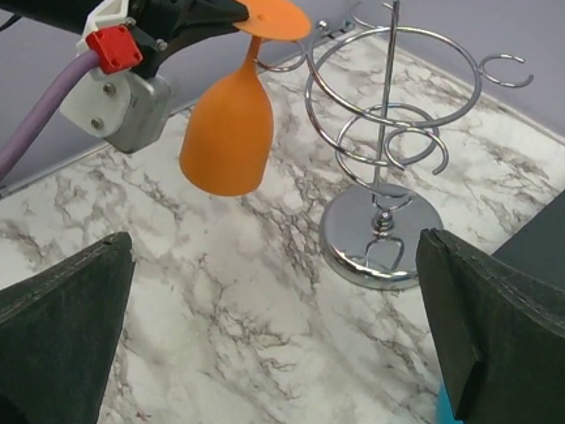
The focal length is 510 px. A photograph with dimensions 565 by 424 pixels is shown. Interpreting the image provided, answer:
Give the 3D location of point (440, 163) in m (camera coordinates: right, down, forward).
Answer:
(0.214, -0.066, 0.685)

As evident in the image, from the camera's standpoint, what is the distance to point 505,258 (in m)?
0.53

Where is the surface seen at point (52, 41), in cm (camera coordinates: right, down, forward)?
(-29.6, -22.1, 65.1)

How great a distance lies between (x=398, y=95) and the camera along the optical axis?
2.562 ft

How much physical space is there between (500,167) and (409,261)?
0.22 meters

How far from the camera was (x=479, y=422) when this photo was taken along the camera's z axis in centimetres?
10.7

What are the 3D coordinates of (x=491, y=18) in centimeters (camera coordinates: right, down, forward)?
(30.1, -27.8, 70.8)

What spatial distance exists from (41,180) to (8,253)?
12.0cm

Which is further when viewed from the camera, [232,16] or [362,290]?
[362,290]

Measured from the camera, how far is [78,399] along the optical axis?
0.12 meters

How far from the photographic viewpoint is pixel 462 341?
0.12 m

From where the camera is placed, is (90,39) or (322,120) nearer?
(90,39)

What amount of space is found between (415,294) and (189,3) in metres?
0.39

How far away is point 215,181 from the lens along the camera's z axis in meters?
0.46

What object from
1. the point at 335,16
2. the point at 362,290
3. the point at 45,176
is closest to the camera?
the point at 362,290

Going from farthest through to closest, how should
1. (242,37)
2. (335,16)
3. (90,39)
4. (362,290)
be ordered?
(335,16)
(242,37)
(362,290)
(90,39)

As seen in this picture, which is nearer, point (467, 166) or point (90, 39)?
point (90, 39)

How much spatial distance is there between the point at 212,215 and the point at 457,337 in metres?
0.54

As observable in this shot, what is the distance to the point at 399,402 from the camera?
19.21 inches

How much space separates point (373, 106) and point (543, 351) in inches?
27.59

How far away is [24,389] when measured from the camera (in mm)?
94

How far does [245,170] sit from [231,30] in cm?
14.0

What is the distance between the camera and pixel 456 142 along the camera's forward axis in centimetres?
70.8
